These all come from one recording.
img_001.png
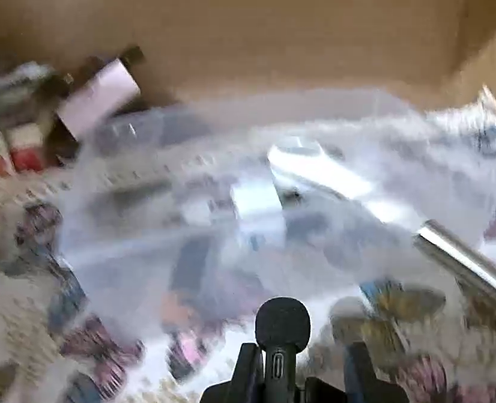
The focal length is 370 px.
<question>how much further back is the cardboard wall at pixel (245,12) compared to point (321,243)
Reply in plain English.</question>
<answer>It's 180 mm deeper.</answer>
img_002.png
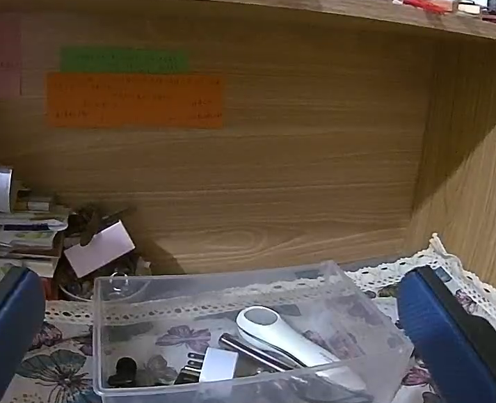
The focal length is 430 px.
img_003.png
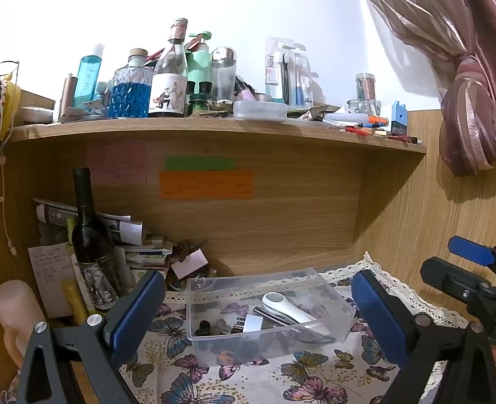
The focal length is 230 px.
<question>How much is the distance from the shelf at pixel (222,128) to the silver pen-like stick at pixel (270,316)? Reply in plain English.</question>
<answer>About 335 mm, straight-line.</answer>
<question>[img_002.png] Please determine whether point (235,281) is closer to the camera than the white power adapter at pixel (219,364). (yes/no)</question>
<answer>No</answer>
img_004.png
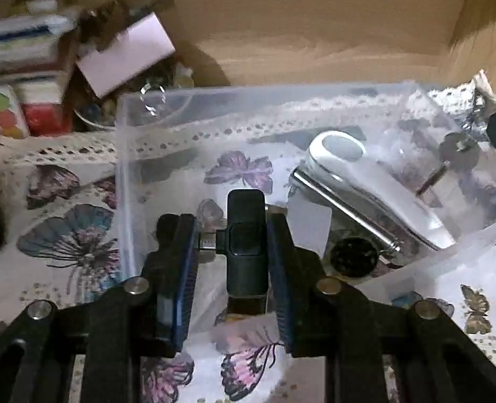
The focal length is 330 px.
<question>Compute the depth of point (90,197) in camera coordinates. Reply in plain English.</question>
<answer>That's 220 mm.</answer>
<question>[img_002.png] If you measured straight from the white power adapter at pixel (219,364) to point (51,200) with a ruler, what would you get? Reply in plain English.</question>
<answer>Estimated: 257 mm.</answer>
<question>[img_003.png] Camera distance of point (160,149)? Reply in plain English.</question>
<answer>I'd say 443 mm.</answer>
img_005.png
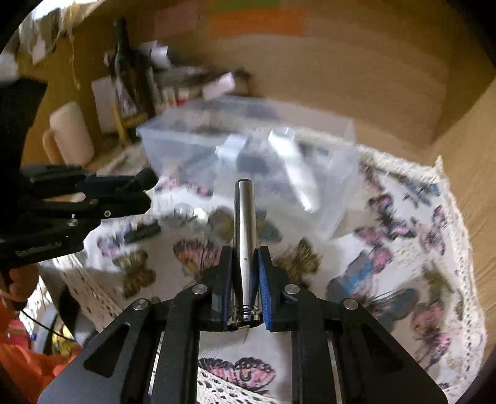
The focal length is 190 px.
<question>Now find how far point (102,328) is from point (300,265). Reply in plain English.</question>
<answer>I get 195 mm.</answer>
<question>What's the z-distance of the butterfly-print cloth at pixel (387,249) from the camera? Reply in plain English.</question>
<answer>Roughly 162 mm.</answer>
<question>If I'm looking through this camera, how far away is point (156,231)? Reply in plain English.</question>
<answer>The depth is 191 mm.</answer>
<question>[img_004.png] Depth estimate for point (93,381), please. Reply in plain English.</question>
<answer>53 mm or so.</answer>
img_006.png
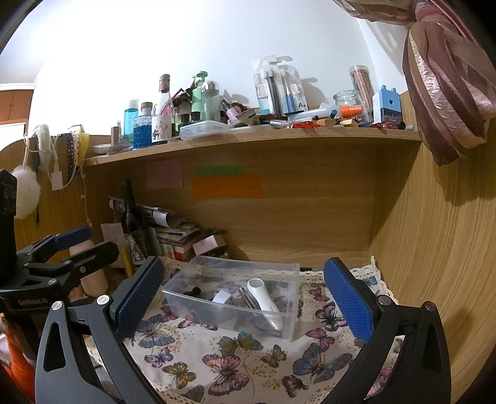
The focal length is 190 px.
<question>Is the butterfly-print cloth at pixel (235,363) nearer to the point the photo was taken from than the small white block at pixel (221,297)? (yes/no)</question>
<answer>Yes</answer>
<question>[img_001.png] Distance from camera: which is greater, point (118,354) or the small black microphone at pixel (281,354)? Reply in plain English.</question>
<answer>Point (118,354) is further.</answer>
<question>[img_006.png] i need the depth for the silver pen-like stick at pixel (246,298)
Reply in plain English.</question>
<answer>That's 400 mm.</answer>
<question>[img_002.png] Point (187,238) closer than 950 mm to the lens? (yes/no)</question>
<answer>Yes</answer>
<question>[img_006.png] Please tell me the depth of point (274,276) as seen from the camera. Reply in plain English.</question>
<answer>Looks like 472 mm.</answer>
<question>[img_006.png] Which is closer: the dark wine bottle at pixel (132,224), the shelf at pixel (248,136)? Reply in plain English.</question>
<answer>Looks like the shelf.</answer>
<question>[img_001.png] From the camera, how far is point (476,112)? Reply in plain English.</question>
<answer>Somewhere near 416 mm.</answer>
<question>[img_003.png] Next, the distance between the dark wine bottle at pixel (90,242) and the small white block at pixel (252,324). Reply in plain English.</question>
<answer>I get 286 mm.</answer>
